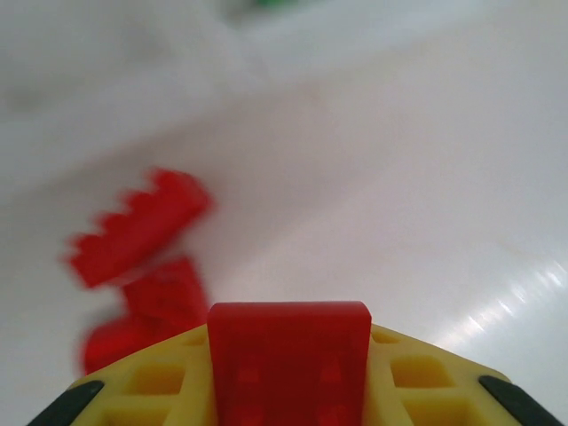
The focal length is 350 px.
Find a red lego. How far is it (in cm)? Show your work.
Position in the image: (288, 361)
Opposite edges: (212, 364), (366, 364)
Size in the image = 366 − 212 = 154 px
Physical size ≈ 2.9 cm
Distance = focal length × physical size / size in the image = 350 × 2.9 / 154 = 6.6 cm
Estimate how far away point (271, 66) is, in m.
0.172
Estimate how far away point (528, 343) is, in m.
0.168
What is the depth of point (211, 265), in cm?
18.0
